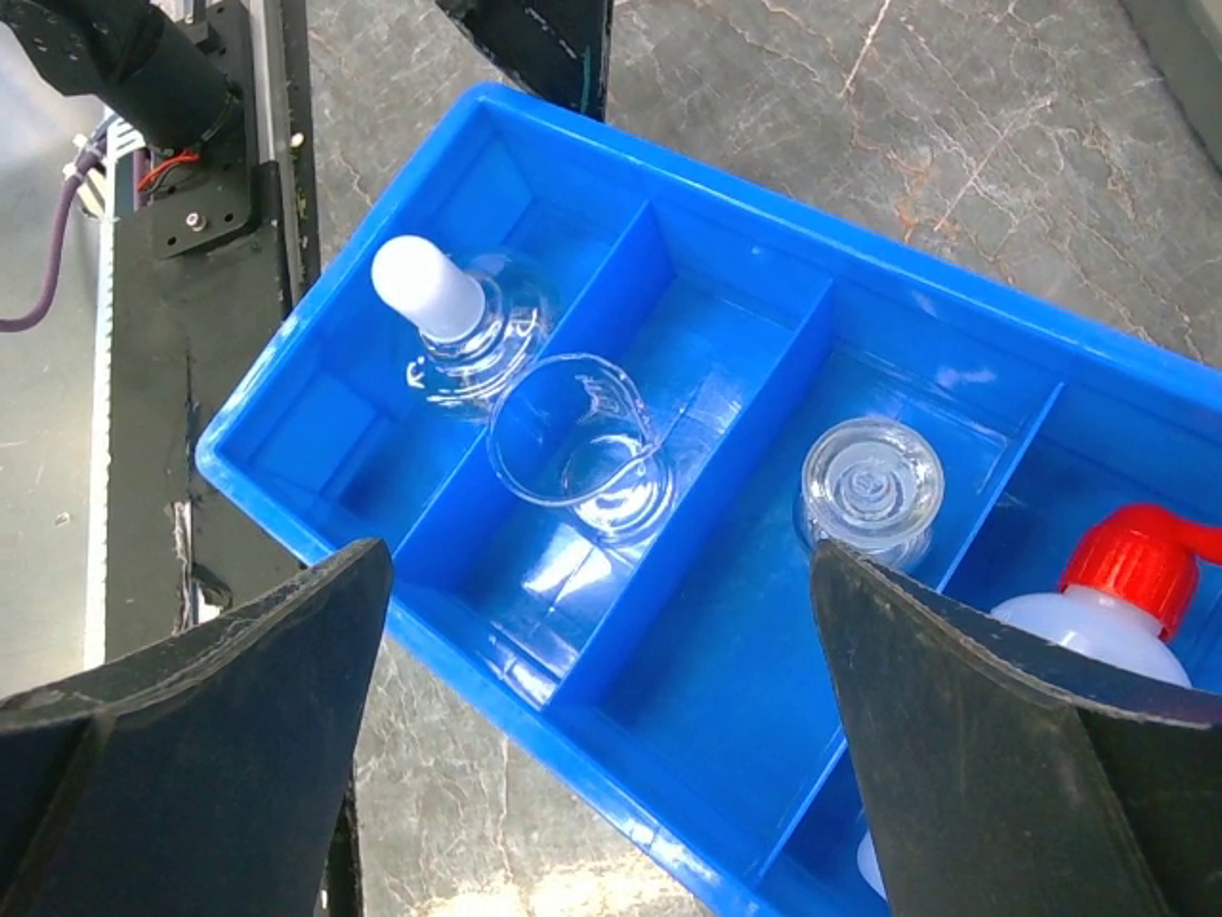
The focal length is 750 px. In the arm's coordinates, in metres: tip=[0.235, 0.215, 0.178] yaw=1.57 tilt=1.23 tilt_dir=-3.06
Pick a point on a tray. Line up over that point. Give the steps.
Tray: at (764, 631)
Going straight down, the gripper lands at: (698, 650)
Offset right in the picture ≈ 0.026 m
Offset up in the picture ≈ 0.006 m
Picture right, in the arm's axes = (cos(yaw), sin(yaw)) = (cos(1.57), sin(1.57)) = (0.001, 1.000)
Picture up, in the arm's axes = (-sin(yaw), cos(yaw)) = (-1.000, 0.001)
Move = offset right · picture right + offset up · picture up = 0.026 · (0.001, 1.000) + 0.006 · (-1.000, 0.001) = (-0.006, 0.026) m
Goal = tip + move = (0.235, 0.215) + (-0.006, 0.026) = (0.229, 0.241) m
Distance to move = √((-0.006)² + 0.026²) = 0.027 m
Already lined up (within 0.02 m)? 0.027 ≥ 0.02, so no
